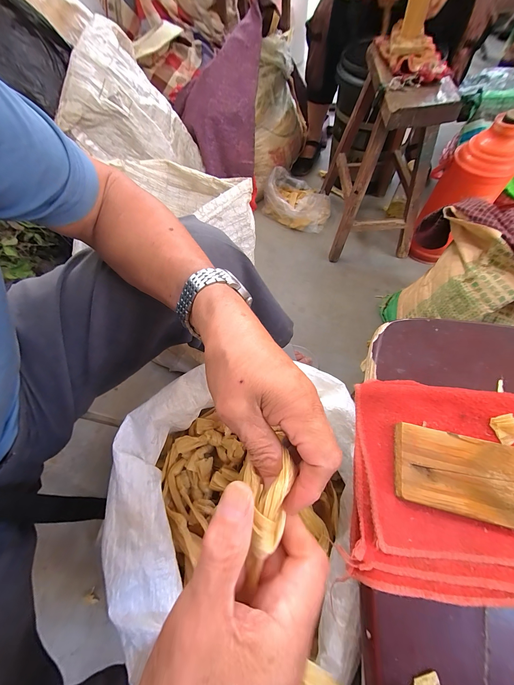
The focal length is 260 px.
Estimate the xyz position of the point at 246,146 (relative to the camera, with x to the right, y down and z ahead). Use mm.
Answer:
(-39, -707, 941)

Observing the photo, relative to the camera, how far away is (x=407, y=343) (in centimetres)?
28.5

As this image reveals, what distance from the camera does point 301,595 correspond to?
0.136 meters

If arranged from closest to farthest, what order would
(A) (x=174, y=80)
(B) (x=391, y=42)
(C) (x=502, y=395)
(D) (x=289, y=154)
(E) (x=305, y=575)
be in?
(E) (x=305, y=575) → (C) (x=502, y=395) → (B) (x=391, y=42) → (D) (x=289, y=154) → (A) (x=174, y=80)

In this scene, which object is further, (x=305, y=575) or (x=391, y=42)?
(x=391, y=42)

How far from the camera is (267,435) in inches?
6.71

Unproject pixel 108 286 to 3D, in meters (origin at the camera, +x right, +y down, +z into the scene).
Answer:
(-0.179, -0.067, 0.312)

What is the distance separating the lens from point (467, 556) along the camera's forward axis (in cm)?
19.9

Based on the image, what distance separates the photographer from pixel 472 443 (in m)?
0.218

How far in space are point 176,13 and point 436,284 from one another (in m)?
1.840

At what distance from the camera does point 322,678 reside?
187 millimetres

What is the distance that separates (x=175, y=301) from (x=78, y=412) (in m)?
0.288

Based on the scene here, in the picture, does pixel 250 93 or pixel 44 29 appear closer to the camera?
pixel 44 29

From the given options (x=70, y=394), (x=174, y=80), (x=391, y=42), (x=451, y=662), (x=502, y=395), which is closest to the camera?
(x=451, y=662)

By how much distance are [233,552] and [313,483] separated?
5.8cm

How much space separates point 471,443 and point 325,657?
0.206 meters

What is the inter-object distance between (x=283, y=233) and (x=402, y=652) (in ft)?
3.485

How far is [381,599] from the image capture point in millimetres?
196

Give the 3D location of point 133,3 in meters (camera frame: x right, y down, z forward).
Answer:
(-0.600, -1.645, 1.261)

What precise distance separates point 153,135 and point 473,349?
96.1cm

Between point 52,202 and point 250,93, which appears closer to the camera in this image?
point 52,202

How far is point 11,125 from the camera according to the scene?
179mm

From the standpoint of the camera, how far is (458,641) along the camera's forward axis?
0.183 m
